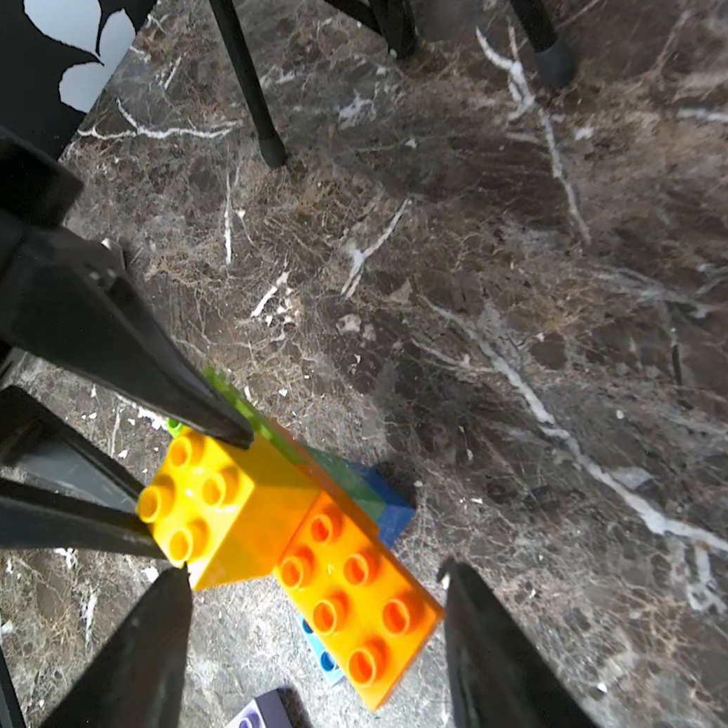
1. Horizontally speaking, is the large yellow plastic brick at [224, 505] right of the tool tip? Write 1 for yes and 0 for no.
0
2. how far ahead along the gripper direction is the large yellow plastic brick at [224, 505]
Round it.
approximately 3 cm
